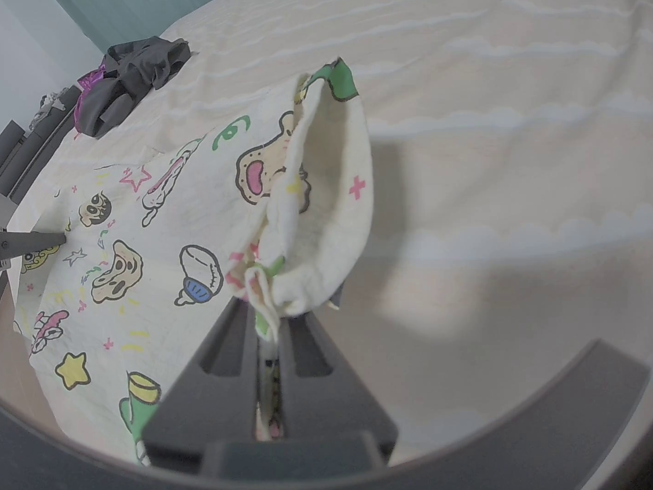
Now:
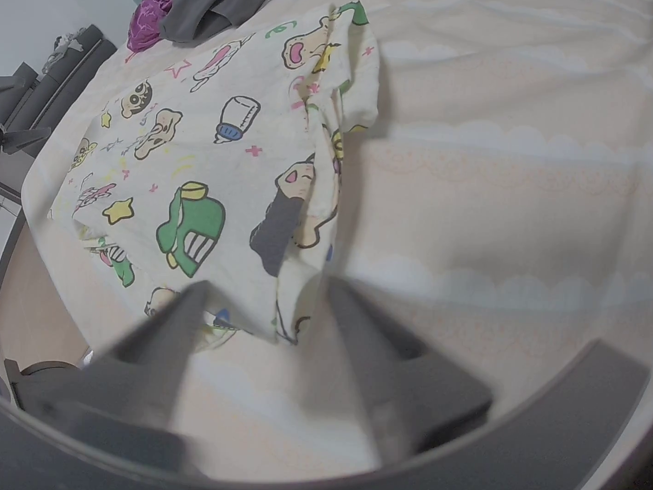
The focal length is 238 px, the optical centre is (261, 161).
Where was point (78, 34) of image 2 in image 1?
[61, 94]
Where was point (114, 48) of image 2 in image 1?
hidden
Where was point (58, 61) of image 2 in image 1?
[42, 119]
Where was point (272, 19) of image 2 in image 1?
[129, 123]
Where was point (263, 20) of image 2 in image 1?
[126, 124]
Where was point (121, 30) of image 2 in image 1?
hidden
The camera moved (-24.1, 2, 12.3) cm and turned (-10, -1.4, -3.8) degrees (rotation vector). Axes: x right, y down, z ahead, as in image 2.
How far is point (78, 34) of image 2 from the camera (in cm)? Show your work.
Match in image 1: (61, 94)
Lens distortion: too large to triangulate
Depth by eye ≈ 161.4 cm
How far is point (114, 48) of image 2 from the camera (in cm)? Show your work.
Match in image 1: hidden, so can't triangulate
Depth by eye ≈ 183.5 cm
